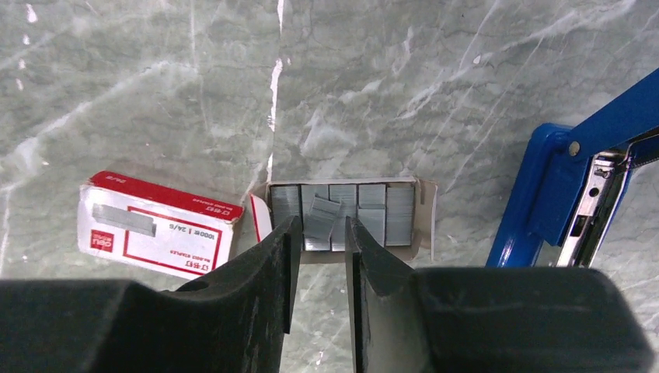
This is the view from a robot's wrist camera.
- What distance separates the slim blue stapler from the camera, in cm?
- About 13.2 centimeters from the camera.
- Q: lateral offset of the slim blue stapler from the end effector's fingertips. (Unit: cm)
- Best guess: 10.2 centimeters right.
